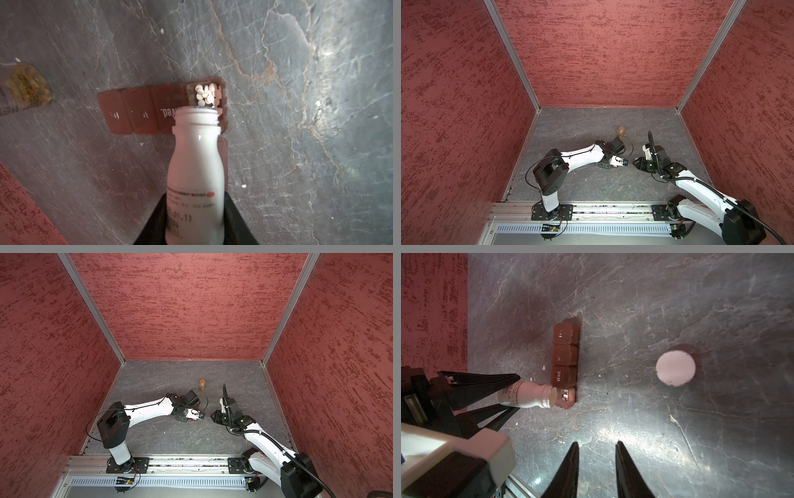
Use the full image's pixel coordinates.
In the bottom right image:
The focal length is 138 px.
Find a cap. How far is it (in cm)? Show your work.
Pixel: (676, 368)
Edges: (668, 351), (682, 384)
Apparent size = sqrt((682 - 668)^2 + (384 - 351)^2) = 36 px
Real size: about 3.1 cm
Distance from the camera = focal length * real size / apparent size = 138 * 3.1 / 36 = 11.9 cm
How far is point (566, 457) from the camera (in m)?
0.078
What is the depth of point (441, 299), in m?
0.537
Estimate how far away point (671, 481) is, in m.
0.138
